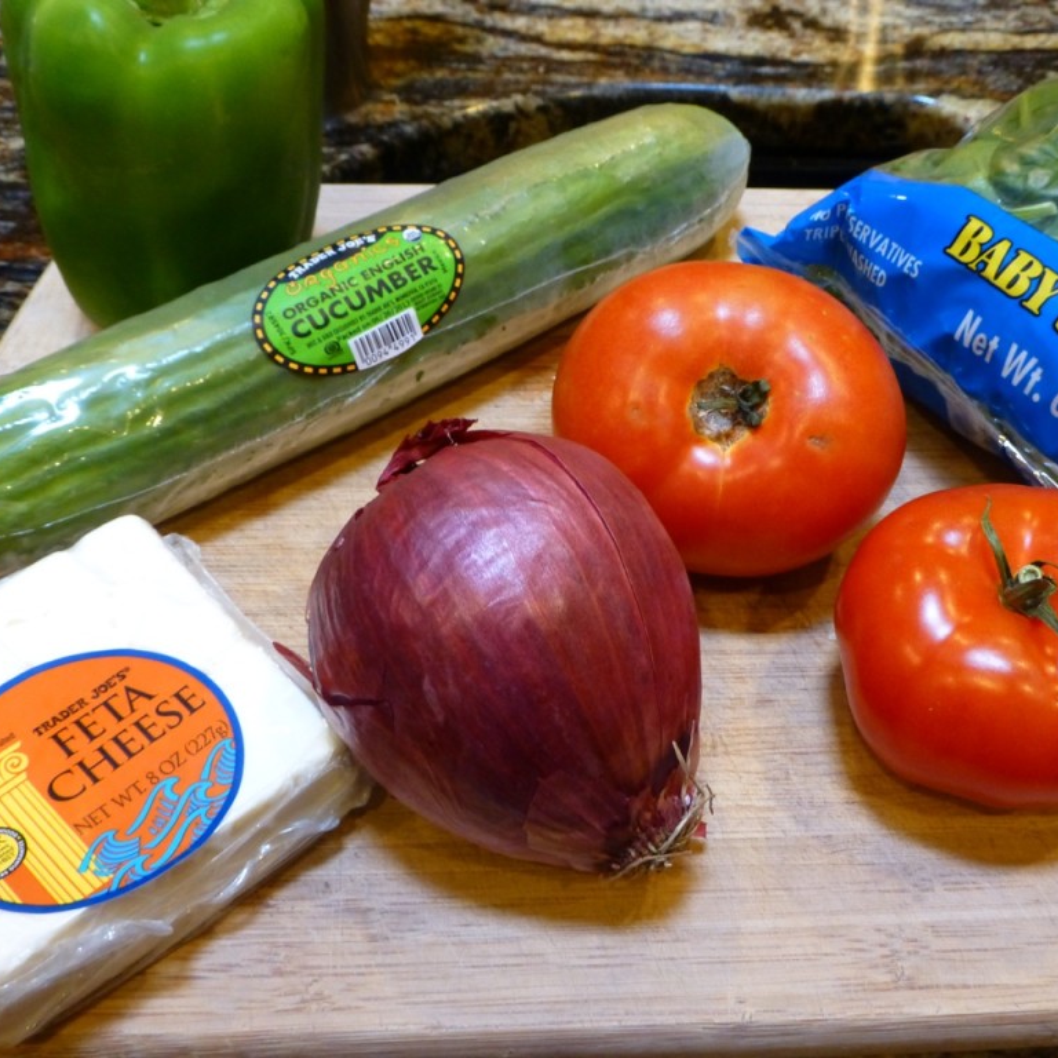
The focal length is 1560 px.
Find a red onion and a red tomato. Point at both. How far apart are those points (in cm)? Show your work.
Red onion: pixel (515, 652), depth ≈ 32.0 cm
Red tomato: pixel (1003, 659), depth ≈ 34.3 cm
Gap in the image plane ≈ 10.6 cm
Depth gap = 34.3 - 32.0 = 2.3 cm
Straight-line distance = √(gap in the image plane² + depth gap²) = √(10.6² + 2.3²) = 10.8 cm
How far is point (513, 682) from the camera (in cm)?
32.0
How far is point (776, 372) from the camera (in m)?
0.383
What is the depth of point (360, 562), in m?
0.334
